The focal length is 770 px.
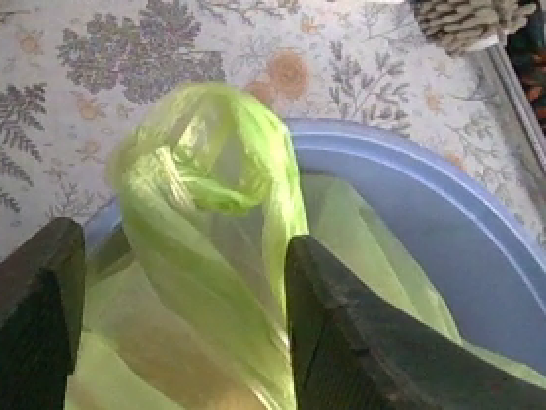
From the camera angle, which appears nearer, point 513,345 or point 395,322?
point 395,322

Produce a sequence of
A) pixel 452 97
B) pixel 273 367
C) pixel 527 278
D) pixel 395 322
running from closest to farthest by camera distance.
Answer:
pixel 395 322, pixel 273 367, pixel 527 278, pixel 452 97

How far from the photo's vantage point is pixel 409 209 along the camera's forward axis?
0.988ft

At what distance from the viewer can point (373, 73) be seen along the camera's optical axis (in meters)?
0.690

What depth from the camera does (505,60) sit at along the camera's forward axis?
760mm

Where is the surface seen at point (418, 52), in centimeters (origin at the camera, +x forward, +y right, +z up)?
(73.2, 13.6, 14.4)

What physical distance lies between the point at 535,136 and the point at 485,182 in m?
0.073

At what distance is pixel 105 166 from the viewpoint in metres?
0.512

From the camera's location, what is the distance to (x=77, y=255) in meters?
0.141

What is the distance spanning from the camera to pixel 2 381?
8.8 cm

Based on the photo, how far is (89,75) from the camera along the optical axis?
0.520 meters

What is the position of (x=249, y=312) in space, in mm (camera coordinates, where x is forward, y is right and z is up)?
(168, -6, -23)

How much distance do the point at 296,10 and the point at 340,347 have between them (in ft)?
1.910

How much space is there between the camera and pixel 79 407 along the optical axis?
170 millimetres

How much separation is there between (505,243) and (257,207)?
0.541 ft

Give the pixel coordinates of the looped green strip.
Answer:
(202,160)

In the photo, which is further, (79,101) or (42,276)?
(79,101)

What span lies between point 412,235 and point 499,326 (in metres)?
0.051
